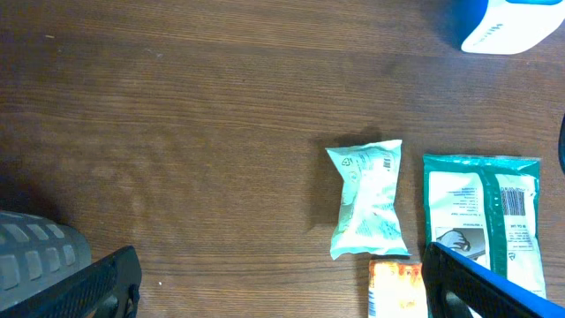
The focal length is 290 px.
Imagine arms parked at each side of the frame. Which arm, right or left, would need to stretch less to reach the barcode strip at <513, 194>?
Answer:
right
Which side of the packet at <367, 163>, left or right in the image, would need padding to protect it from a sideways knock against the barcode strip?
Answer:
right
